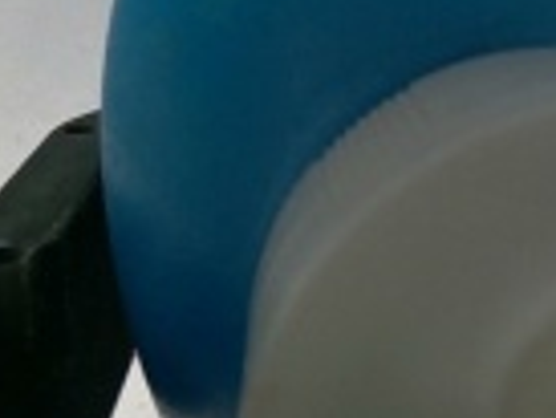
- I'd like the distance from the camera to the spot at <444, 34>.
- 8.2 cm
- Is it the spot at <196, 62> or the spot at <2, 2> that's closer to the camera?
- the spot at <196, 62>
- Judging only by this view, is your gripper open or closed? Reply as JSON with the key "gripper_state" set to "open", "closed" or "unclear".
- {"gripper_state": "unclear"}
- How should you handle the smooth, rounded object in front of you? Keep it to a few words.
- Grip gently but firmly to avoid slipping.
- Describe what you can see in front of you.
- A smooth, rounded blue object fills much of the close-up view, with a curved, greyish-white round part in front of it on the right. A dark, angular piece sits at the left edge against the blue surface. The background is pale, and the image is rather blurry.
